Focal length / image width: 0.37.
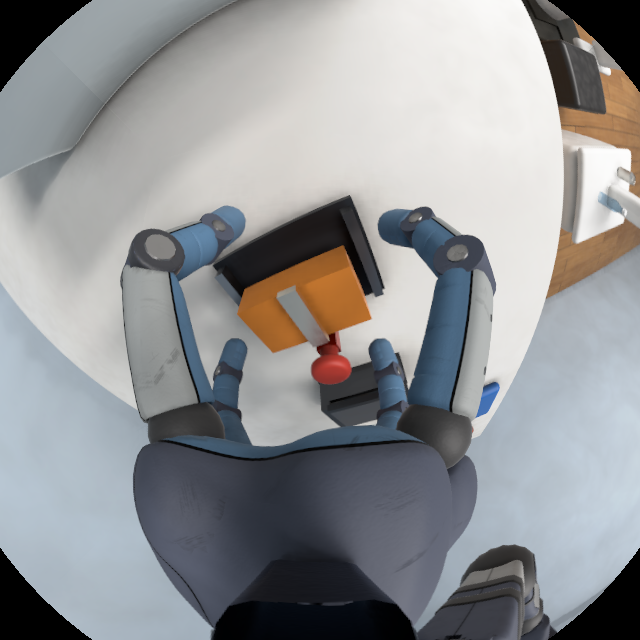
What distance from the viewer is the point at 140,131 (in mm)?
88

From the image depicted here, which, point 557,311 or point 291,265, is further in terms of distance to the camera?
point 557,311

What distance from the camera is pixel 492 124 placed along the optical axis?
0.093 metres

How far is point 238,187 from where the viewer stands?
13.0 cm

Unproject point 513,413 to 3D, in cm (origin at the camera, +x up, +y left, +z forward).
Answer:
(-58.6, -121.3, 105.2)

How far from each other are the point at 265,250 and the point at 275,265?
0.046 feet

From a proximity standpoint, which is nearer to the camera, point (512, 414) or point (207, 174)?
point (207, 174)

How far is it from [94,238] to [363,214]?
0.229 m

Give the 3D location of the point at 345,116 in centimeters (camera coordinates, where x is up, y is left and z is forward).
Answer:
(11.9, -1.5, 10.2)

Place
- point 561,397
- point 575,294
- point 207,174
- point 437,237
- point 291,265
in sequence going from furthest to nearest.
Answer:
point 575,294 → point 561,397 → point 291,265 → point 207,174 → point 437,237

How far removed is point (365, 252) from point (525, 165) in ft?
0.532

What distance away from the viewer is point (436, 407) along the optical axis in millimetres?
45

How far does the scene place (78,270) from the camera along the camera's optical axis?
0.148m

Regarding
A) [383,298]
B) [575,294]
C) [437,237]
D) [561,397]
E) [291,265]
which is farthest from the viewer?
[575,294]

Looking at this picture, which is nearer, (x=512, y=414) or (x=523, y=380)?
(x=512, y=414)

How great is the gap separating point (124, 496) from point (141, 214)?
1.897ft

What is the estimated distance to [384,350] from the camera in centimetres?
16.2

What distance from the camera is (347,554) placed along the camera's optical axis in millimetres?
19

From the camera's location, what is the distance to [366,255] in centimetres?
15.1

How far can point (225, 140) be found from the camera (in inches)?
4.21

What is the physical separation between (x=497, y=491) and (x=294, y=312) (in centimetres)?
155.2

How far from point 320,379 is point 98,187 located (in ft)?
0.760

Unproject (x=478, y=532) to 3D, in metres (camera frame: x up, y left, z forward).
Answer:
(-1.157, -0.863, 0.699)
